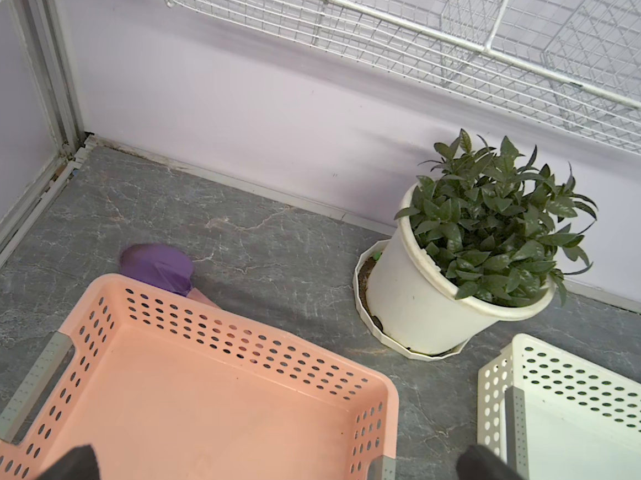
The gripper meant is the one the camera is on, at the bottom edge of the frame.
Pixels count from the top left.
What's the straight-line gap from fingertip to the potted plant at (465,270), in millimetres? 313 mm.
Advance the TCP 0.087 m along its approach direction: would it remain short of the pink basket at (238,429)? Yes.
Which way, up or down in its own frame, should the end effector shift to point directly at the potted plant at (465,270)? Down.
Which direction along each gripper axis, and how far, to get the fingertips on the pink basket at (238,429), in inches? Left 1.2 in, down 8.8 in, forward 7.8 in.
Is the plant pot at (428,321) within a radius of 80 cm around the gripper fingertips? Yes.
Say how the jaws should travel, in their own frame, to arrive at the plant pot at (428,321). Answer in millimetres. Right 170 mm, down 148 mm, forward 263 mm.
